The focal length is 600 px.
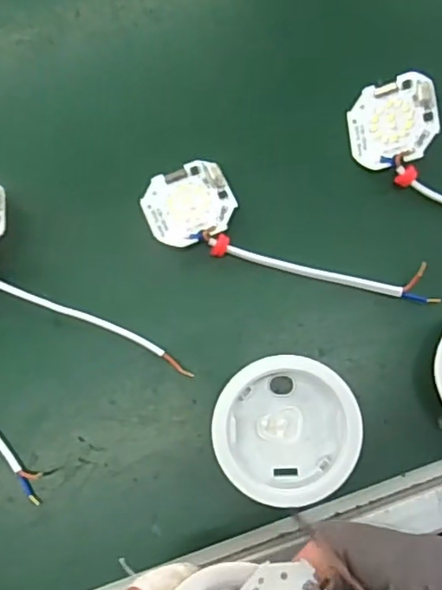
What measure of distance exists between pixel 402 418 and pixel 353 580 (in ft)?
0.409

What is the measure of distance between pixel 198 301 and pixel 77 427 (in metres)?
0.098

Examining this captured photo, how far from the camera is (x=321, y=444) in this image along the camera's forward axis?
0.310 m

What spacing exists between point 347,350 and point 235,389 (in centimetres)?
7.0

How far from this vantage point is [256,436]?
309 millimetres

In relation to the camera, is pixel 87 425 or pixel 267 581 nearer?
pixel 267 581

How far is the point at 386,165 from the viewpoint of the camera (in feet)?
1.090

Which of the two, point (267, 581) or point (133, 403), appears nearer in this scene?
point (267, 581)

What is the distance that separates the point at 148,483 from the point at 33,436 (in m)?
0.067

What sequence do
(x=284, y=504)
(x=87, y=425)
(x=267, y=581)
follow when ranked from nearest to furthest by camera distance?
1. (x=267, y=581)
2. (x=284, y=504)
3. (x=87, y=425)

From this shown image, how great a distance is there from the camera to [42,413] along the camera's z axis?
1.055 feet

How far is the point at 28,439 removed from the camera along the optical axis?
0.317 m

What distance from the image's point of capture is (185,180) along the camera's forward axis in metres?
0.337

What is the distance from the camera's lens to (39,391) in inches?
12.80

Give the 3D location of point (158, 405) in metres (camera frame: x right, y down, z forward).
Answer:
(-0.034, 0.059, 0.318)

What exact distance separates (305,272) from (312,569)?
16.3 cm

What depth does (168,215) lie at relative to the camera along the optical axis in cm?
33.0

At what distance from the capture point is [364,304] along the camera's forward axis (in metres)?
0.330

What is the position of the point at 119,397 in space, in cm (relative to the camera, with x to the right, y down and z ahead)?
(-5.5, 5.6, 32.2)

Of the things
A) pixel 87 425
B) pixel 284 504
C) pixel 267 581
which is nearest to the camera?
pixel 267 581

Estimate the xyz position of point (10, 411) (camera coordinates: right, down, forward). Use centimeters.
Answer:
(-11.3, 6.3, 32.1)
